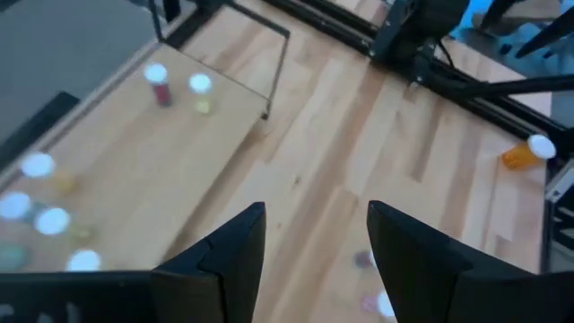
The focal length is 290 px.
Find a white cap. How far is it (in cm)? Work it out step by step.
Location: (543, 148)
Endpoints: (531, 136), (552, 157)
Apparent size = sqrt((552 - 531)**2 + (157 - 136)**2) = 30 px
True size ~ 4.9 cm
Depth = focal length * true size / apparent size = 290 * 4.9 / 30 = 47.4 cm
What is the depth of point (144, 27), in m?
1.546
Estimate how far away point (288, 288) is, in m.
0.392
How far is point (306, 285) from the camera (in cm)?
39.8
